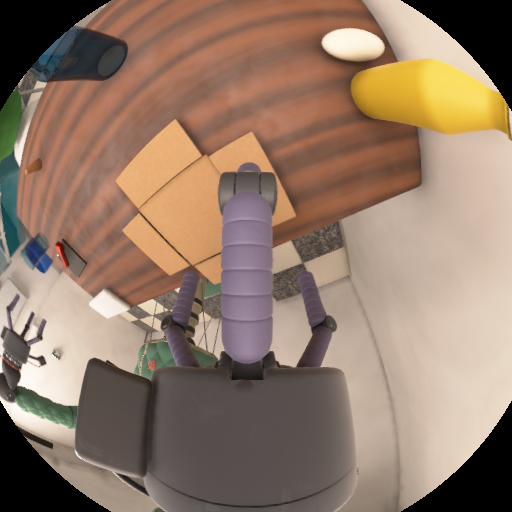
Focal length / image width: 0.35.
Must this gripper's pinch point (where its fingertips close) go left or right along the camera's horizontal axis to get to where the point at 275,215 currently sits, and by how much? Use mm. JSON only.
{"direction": "right", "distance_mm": 33}

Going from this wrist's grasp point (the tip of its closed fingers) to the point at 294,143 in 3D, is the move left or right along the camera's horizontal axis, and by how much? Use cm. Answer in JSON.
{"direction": "right", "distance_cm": 5.2}

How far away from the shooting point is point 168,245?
270 millimetres

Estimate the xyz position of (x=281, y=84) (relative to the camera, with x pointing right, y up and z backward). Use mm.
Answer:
(28, 191, -130)

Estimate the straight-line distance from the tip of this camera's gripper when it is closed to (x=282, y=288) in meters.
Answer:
1.511

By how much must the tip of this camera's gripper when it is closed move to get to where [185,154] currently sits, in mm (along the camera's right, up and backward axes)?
(-79, 117, -45)

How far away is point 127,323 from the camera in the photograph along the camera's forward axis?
7.013ft

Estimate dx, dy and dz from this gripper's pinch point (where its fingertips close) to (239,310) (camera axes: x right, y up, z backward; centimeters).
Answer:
(0.2, -1.7, 9.3)

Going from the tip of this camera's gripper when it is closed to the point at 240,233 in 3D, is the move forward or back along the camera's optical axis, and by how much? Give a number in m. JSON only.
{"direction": "back", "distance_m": 0.091}

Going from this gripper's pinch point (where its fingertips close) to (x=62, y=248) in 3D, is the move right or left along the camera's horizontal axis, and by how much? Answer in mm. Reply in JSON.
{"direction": "left", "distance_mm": 453}

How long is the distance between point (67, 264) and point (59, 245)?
2.82 inches

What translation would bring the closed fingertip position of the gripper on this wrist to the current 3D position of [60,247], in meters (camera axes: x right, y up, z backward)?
(-0.450, 0.015, -0.097)

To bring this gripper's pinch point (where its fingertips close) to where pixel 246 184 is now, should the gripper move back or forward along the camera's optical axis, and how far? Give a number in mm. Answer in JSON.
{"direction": "back", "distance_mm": 88}

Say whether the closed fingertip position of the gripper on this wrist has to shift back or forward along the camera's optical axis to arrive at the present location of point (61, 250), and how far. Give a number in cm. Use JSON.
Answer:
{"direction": "forward", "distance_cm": 10.2}

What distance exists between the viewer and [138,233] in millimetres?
250

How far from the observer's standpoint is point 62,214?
0.682ft

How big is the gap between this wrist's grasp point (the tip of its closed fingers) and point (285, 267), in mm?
1299

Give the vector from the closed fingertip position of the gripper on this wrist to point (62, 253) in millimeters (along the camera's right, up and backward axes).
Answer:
(-465, 1, -112)
